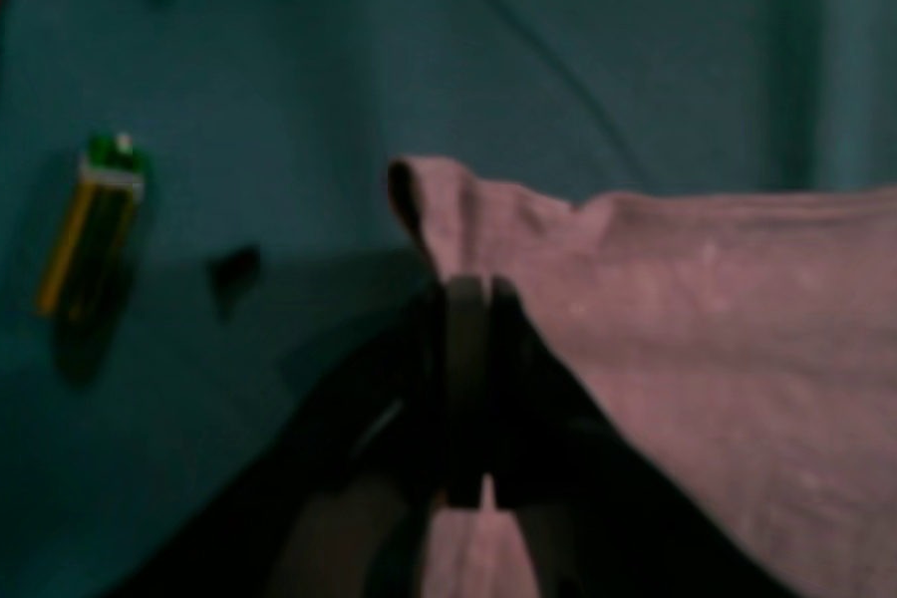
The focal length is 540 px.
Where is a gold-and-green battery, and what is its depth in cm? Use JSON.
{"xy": [86, 259], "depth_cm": 15.0}
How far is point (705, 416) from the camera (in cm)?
16.4
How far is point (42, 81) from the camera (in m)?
0.148
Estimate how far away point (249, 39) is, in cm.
15.2
